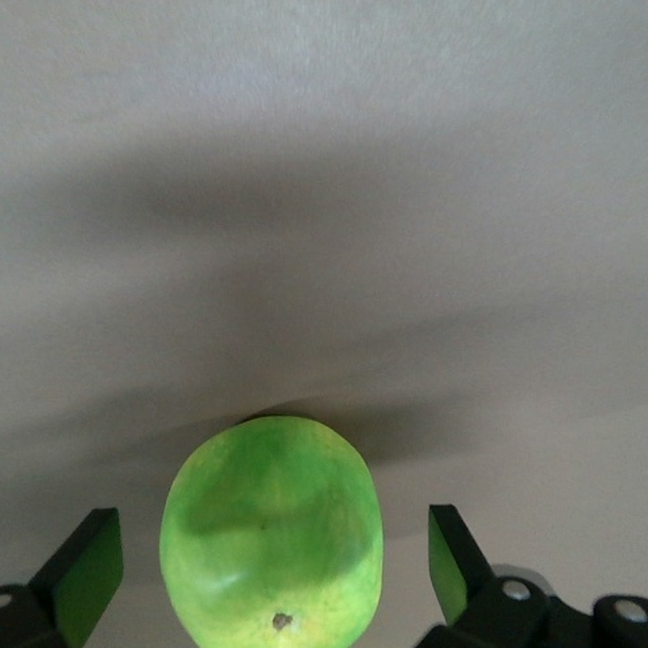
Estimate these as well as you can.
Which way is the apple at 272,532 from the hand, and how far along each of the hand's axes, in cm?
0.1 centimeters left, 0.2 centimeters down, 0.6 centimeters back.
